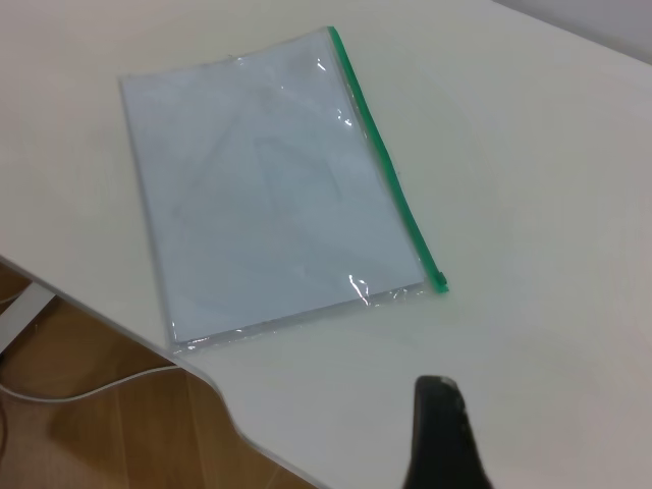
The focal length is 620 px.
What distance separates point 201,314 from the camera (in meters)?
0.50

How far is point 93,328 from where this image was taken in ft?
4.28

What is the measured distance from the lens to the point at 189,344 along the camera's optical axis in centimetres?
48.7

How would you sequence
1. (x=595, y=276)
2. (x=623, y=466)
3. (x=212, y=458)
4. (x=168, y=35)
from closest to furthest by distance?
(x=623, y=466), (x=595, y=276), (x=168, y=35), (x=212, y=458)

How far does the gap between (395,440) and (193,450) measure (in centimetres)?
82.0

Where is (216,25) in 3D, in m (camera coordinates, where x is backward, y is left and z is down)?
(-0.683, 0.114, -0.245)

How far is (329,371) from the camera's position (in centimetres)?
48.2

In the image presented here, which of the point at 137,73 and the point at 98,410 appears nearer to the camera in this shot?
the point at 137,73

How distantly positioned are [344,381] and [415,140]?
260mm

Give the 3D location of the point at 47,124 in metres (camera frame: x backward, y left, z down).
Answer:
(-0.596, 0.260, -0.119)

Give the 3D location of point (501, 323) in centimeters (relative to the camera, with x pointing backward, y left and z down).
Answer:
(-51.4, -15.0, 6.1)

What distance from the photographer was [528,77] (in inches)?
26.34

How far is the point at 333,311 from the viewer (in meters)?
0.51

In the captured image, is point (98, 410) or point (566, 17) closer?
point (566, 17)

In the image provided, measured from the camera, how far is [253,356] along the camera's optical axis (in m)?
0.48

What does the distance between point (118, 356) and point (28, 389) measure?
0.18 m

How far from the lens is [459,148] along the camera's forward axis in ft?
2.00

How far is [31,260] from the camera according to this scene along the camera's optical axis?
0.52 meters

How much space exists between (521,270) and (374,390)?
6.85 inches

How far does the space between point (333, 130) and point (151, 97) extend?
7.28 inches

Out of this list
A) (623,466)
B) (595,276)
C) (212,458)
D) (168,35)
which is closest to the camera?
(623,466)

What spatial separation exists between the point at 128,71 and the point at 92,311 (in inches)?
10.65
